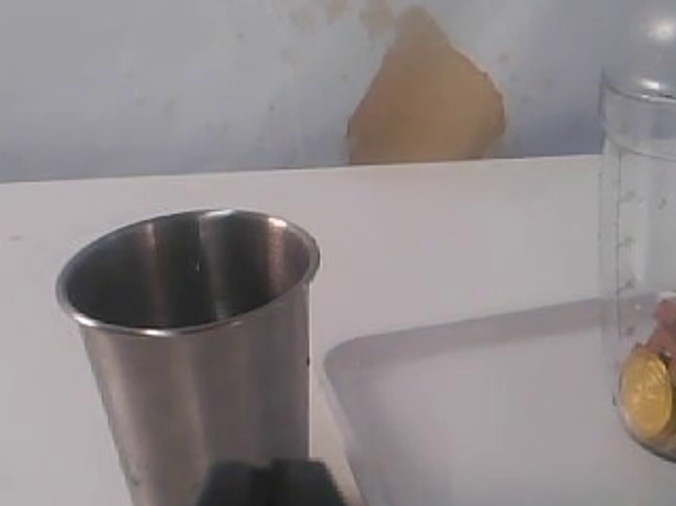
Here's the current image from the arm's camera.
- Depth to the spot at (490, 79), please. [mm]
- About 721 mm.
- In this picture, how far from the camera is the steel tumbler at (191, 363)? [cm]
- Approximately 30.3 cm.
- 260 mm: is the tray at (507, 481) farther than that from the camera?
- Yes
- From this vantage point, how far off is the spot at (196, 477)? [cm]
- Somewhere near 32.9 cm.
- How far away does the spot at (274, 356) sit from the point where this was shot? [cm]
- The spot at (274, 356) sits about 32.2 cm away.
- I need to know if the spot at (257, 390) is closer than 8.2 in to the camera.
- No
